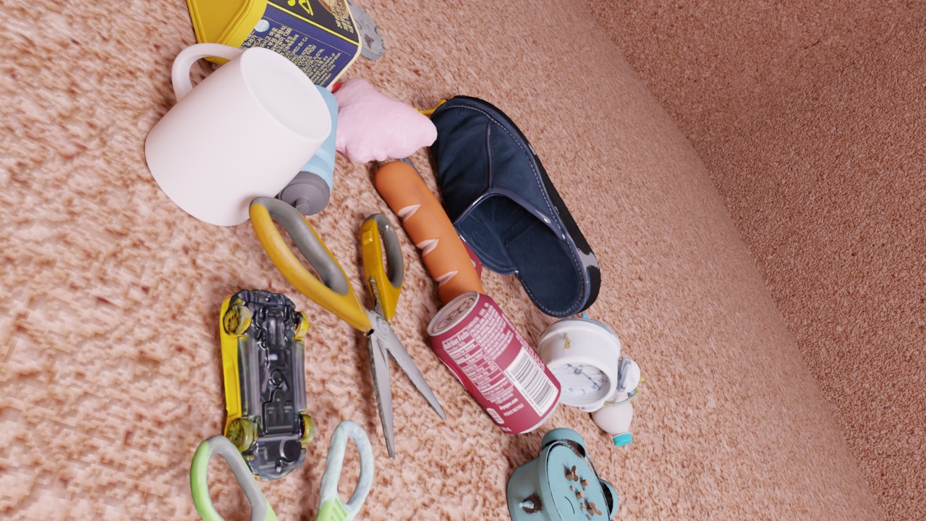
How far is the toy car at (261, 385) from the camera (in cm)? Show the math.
Edges: (264, 290), (271, 480)
True size parallel to the image plane ~ 10.5 cm
Size in pixels = sqrt((271 - 264)**2 + (480 - 290)**2) = 190 px
Focal length ~ 660 px
Depth = focal length * true size / size in pixels = 660 * 10.5 / 190 = 36.5 cm
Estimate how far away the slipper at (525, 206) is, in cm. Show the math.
Edges: (443, 101), (568, 317)
True size parallel to the image plane ~ 24.7 cm
Size in pixels = sqrt((568 - 443)**2 + (317 - 101)**2) = 250 px
Depth = focal length * true size / size in pixels = 660 * 24.7 / 250 = 65.2 cm
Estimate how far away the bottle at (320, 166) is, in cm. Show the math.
Edges: (336, 100), (298, 211)
True size parallel to the image plane ~ 8.9 cm
Size in pixels = sqrt((336 - 298)**2 + (211 - 100)**2) = 117 px
Depth = focal length * true size / size in pixels = 660 * 8.9 / 117 = 50.2 cm
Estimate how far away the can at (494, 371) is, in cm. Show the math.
Edges: (445, 304), (544, 423)
True size parallel to the image plane ~ 12.6 cm
Size in pixels = sqrt((544 - 445)**2 + (423 - 304)**2) = 155 px
Depth = focal length * true size / size in pixels = 660 * 12.6 / 155 = 53.7 cm
